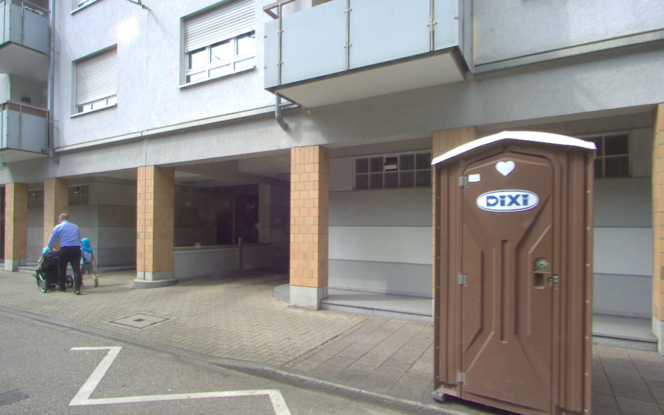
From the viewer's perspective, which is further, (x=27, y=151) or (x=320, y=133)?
(x=27, y=151)

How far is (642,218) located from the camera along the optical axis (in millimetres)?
5742

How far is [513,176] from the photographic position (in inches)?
121

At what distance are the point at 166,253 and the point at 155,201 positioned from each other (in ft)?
4.10

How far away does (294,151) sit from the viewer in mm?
7084

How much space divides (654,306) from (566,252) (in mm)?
4042

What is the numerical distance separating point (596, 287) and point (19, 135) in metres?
13.4

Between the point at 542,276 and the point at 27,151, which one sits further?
the point at 27,151

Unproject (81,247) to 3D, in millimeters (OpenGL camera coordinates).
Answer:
(-5648, -870, -8467)

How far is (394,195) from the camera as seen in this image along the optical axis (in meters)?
7.51

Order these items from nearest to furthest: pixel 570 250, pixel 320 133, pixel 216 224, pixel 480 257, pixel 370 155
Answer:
pixel 570 250, pixel 480 257, pixel 320 133, pixel 370 155, pixel 216 224

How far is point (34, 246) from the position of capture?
46.7 feet

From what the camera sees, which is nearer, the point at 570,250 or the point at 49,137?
the point at 570,250

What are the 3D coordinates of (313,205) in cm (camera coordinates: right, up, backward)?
(-34, 3, -685)

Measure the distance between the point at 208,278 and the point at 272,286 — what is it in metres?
2.22

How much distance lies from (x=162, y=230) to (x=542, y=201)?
8372 millimetres

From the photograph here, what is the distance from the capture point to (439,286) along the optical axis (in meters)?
5.74

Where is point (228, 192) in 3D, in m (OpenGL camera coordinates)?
(-4.45, 0.61, -16.45)

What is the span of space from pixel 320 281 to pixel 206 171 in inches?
211

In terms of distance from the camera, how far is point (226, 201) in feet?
56.9

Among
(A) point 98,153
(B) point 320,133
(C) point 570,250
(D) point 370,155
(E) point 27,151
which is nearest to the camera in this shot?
(C) point 570,250

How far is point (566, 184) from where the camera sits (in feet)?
9.50

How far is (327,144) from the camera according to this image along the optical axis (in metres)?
6.75
